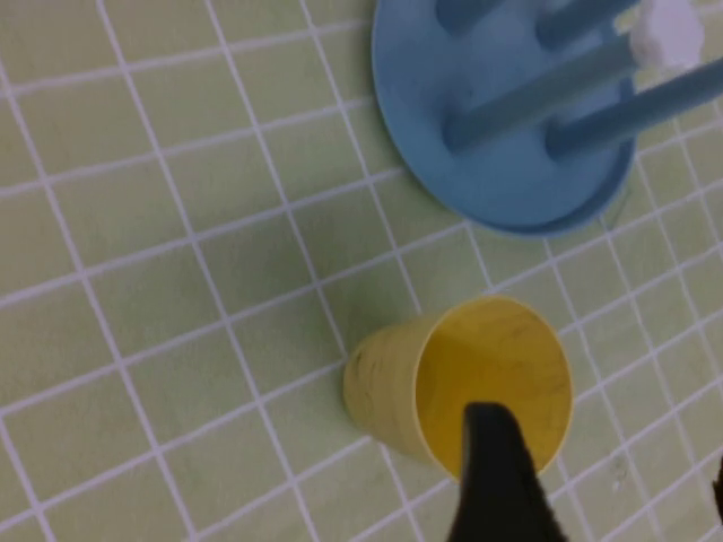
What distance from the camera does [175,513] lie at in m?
0.294

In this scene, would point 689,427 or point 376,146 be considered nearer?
point 376,146

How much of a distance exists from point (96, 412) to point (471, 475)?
0.777 feet

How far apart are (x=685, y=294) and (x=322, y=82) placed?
10.53 inches

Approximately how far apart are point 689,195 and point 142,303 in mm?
353

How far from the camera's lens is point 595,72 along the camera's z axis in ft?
0.927

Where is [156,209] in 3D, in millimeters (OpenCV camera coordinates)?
(-93, -31, 310)

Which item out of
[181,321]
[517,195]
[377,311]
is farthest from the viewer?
[517,195]

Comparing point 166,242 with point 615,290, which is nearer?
point 166,242

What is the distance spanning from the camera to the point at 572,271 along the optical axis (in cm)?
40.5

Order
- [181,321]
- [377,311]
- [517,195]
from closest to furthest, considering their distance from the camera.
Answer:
[181,321] → [377,311] → [517,195]

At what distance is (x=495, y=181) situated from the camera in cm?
38.8

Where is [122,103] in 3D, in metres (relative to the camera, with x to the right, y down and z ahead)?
(-0.109, -0.079, 0.312)

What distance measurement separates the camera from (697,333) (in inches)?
17.42

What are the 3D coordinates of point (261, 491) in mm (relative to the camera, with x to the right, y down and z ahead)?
(-46, 96, 310)

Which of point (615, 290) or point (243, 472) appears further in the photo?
point (615, 290)

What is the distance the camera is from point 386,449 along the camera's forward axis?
338 millimetres

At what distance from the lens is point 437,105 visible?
377 mm

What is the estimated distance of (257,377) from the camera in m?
0.316

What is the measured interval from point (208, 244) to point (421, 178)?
0.117 m

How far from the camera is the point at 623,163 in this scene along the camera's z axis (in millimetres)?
423

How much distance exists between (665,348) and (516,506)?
1.274 ft

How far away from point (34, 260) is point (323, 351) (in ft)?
0.434
